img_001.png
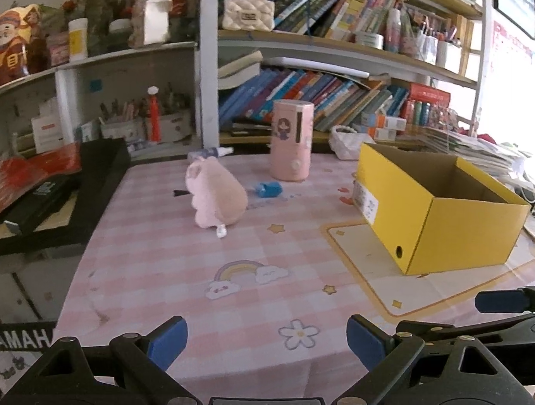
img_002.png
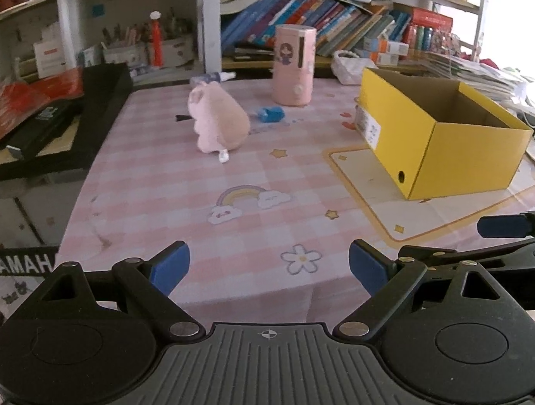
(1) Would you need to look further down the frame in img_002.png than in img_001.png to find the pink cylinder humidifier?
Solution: No
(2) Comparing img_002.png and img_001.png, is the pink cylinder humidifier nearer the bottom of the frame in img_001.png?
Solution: Yes
